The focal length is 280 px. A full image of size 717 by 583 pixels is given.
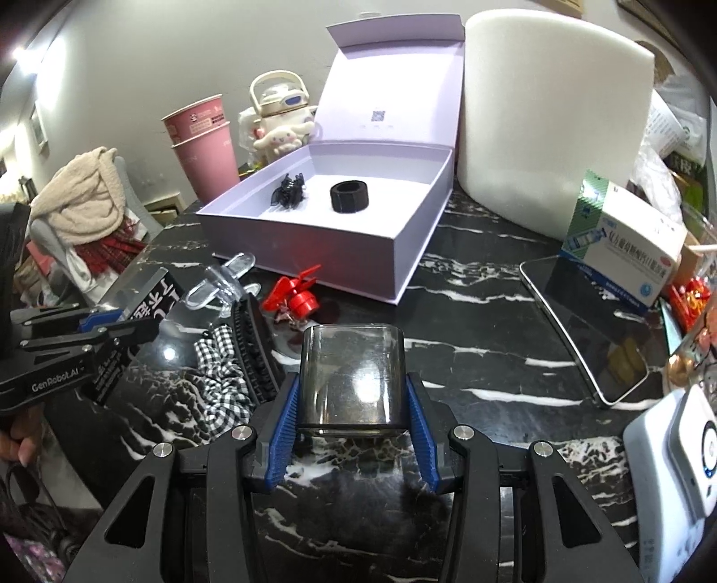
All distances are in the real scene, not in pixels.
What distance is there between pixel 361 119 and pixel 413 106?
7.7 cm

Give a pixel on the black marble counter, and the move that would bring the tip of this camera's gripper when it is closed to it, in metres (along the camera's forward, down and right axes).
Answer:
(493, 350), offset (0.039, -0.007, 0.093)

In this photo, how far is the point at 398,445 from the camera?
137 mm

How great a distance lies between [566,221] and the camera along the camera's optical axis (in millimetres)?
216

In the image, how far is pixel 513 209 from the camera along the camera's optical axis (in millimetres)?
256

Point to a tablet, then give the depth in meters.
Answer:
(587, 332), 0.155 meters

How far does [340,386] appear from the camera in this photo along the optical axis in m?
0.102

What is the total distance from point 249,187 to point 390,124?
204 mm

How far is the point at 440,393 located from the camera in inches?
6.06

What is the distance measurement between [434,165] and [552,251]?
18.3cm

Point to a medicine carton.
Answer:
[623,249]

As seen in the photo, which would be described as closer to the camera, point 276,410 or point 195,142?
point 276,410

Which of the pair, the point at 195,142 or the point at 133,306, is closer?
the point at 133,306

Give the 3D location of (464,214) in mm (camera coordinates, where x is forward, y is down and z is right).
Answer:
(287, -105, 127)

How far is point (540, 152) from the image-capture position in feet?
0.645

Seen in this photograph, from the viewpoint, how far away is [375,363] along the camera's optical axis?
105 mm

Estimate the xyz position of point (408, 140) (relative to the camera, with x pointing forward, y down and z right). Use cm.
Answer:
(30.9, -21.5, 7.1)

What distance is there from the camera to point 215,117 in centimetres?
25.1

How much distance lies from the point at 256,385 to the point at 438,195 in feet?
0.768

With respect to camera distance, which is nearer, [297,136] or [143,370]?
[143,370]

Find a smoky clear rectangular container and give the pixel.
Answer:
[352,377]
